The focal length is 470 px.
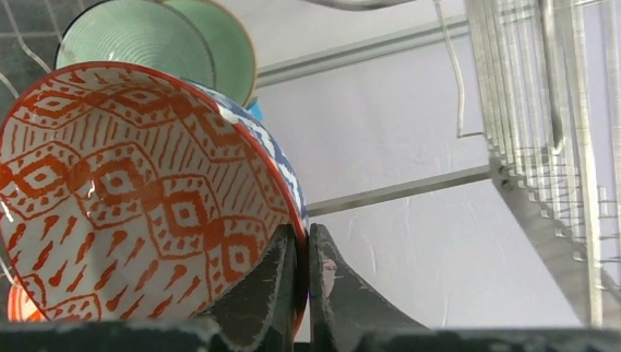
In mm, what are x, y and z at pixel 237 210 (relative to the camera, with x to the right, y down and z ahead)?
(-27, 13, 176)

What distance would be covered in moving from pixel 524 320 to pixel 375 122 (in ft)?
1.331

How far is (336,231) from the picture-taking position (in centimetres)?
83.1

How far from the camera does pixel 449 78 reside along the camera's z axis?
810 mm

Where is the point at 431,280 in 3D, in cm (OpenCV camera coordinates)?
(20.3, 17.5, 79.2)

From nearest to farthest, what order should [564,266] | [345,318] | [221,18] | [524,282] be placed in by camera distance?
[345,318]
[564,266]
[221,18]
[524,282]

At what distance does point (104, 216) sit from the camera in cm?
18.5

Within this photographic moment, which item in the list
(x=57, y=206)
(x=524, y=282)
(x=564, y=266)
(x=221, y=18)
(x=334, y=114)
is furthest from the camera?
(x=334, y=114)

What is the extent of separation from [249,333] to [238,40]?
0.380m

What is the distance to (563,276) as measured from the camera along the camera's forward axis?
1.014 ft

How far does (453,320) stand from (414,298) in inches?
2.82

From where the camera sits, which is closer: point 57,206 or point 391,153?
point 57,206

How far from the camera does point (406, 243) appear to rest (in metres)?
0.805

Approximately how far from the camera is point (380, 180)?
824 millimetres

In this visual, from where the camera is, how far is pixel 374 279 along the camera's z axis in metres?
0.812

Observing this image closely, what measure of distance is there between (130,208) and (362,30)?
674 millimetres

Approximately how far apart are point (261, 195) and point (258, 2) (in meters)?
0.537

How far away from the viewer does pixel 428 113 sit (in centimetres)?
81.4

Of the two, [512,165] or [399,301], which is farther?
[399,301]

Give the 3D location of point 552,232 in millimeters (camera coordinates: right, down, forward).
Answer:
(191, 44, 371)

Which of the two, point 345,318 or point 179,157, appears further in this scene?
point 179,157

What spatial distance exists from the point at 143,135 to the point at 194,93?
0.047m

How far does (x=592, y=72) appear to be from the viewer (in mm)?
774
